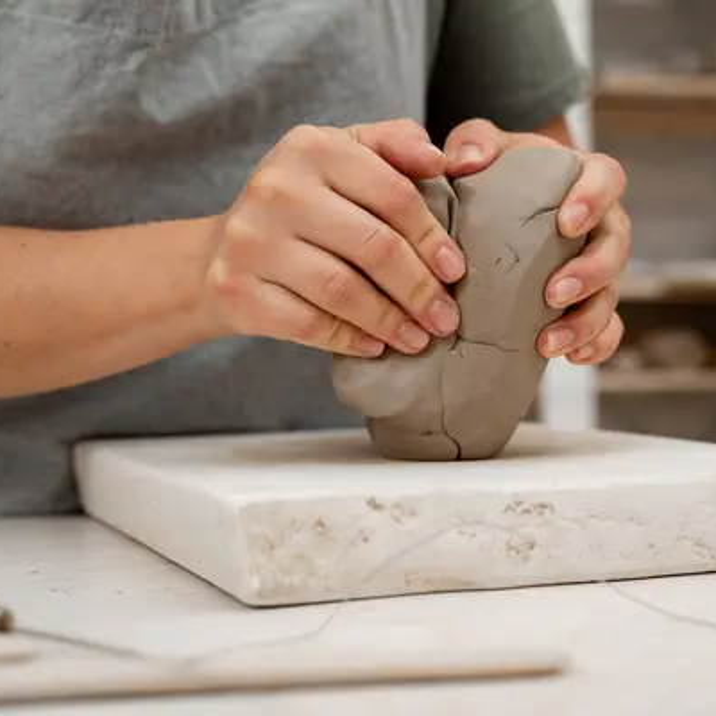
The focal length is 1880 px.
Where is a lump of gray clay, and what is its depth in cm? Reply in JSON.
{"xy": [491, 312], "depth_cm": 79.6}
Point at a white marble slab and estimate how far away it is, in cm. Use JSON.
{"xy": [477, 511], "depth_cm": 71.3}
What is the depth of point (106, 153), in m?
0.909
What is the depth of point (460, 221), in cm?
79.7
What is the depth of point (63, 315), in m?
0.834
